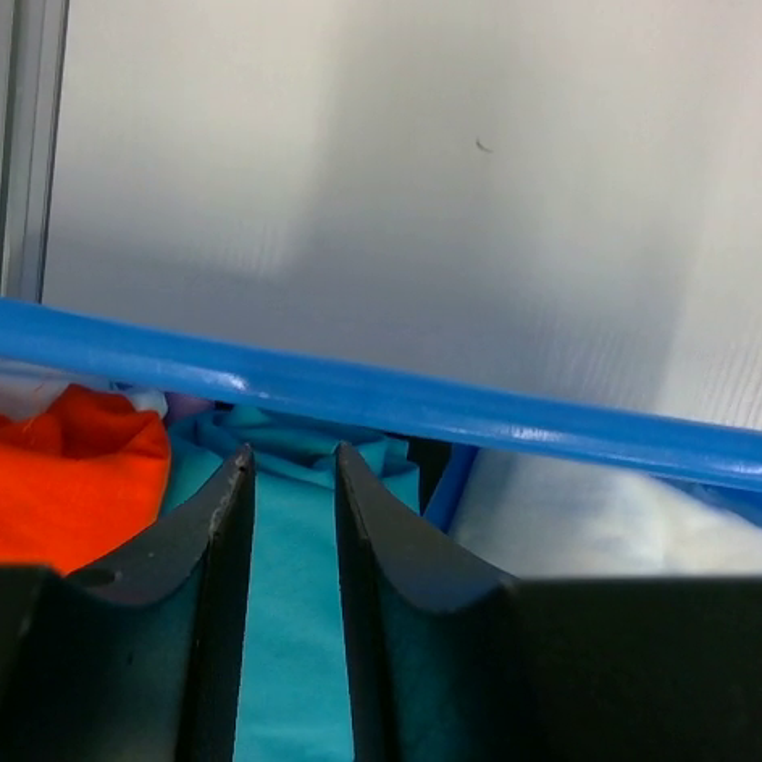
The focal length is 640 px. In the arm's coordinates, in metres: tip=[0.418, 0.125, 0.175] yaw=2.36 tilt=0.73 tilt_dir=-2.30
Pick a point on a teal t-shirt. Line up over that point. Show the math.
Teal t-shirt: pixel (293, 714)
Spot straight below the gripper: (298, 417)
Gap right in the picture: about -0.005 m
Gap up in the picture: about -0.135 m
Picture right, in the arm's axes = (cos(yaw), sin(yaw)) = (cos(2.36), sin(2.36)) = (-0.710, 0.704)
Picture up, in the arm's axes = (-sin(yaw), cos(yaw)) = (-0.704, -0.710)
Move = gap right * picture right + gap up * picture up = -0.005 * (-0.710, 0.704) + (-0.135) * (-0.704, -0.710) = (0.099, 0.092) m
New position = tip + move = (0.418, 0.125) + (0.099, 0.092) = (0.517, 0.217) m
Length of the move = sqrt(0.099^2 + 0.092^2) = 0.135 m
Lined up already (within 0.02 m)? 0.135 >= 0.02, so no
